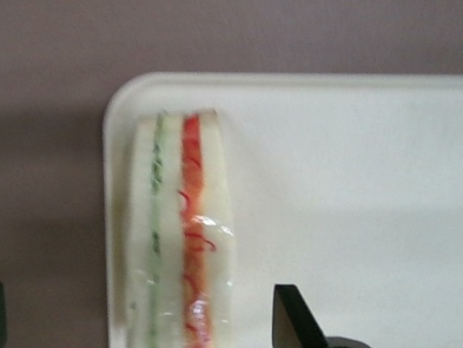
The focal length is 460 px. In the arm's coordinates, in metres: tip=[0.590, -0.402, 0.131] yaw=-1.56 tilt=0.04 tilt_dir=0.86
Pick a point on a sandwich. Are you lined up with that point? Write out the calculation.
Sandwich: at (178, 262)
Where the gripper would land: (153, 236)
Offset right in the image ≈ 0.012 m
Offset up in the image ≈ -0.010 m
Image right, in the arm's axes = (cos(yaw), sin(yaw)) = (cos(-1.56), sin(-1.56)) = (0.011, -1.000)
Image up, in the arm's axes = (-sin(yaw), cos(yaw)) = (1.000, 0.011)
Move = offset right × image right + offset up × image up = 0.012 × (0.011, -1.000) + (-0.010) × (1.000, 0.011) = (-0.010, -0.012) m
New position = tip + move = (0.590, -0.402) + (-0.010, -0.012) = (0.580, -0.414) m
Length of the move = √((-0.010)² + (-0.012)²) = 0.016 m
Lined up (within 0.02 m)? 0.016 < 0.02, so yes
